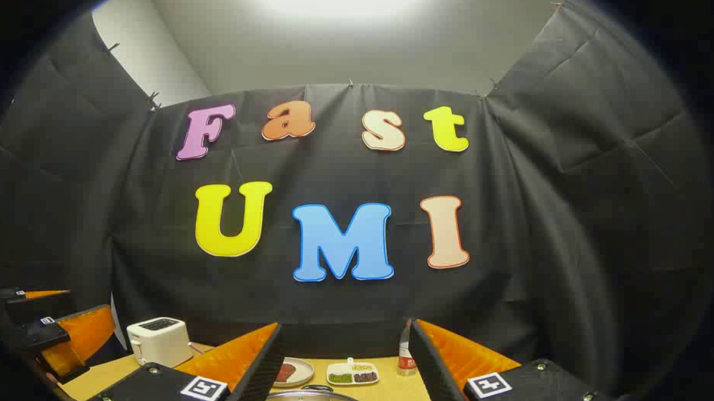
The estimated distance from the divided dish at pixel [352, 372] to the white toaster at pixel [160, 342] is 59.4 centimetres.
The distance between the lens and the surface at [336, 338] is 74.2 centimetres.
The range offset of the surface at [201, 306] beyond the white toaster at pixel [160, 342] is 30.6 centimetres.
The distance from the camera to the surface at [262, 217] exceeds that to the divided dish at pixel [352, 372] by 28.6 centimetres.
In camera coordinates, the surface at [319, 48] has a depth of 200.4 centimetres.
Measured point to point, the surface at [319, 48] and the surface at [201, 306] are 253.4 centimetres apart.
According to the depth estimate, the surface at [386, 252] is 85.2 centimetres from the camera.
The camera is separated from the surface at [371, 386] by 51.6 centimetres.
